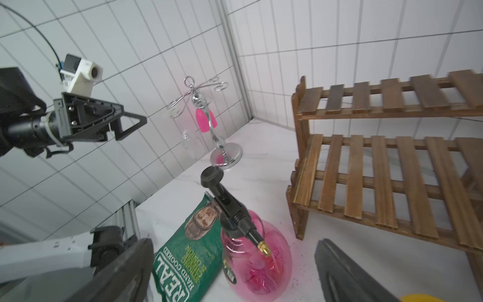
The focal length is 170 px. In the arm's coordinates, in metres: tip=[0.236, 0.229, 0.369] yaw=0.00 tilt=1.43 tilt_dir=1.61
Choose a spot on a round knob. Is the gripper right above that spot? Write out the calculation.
Round knob: pixel (212, 175)
Where the gripper would land: below the picture
Error right in the picture ≈ -0.047 m
Error up in the picture ≈ 0.120 m
Picture right, in the arm's axes = (cos(yaw), sin(yaw)) = (cos(0.00), sin(0.00)) = (1.000, 0.000)
Picture up, in the arm's axes = (-sin(yaw), cos(yaw)) = (0.000, 1.000)
Move = error right × picture right + error up × picture up = -0.047 × (1.000, 0.000) + 0.120 × (0.000, 1.000) = (-0.047, 0.120) m
Goal = tip + move = (0.236, 0.229) + (-0.047, 0.120) = (0.189, 0.349) m
Length of the move = √((-0.047)² + 0.120²) = 0.129 m
Lined up (within 0.02 m)? 0.129 ≥ 0.02, so no
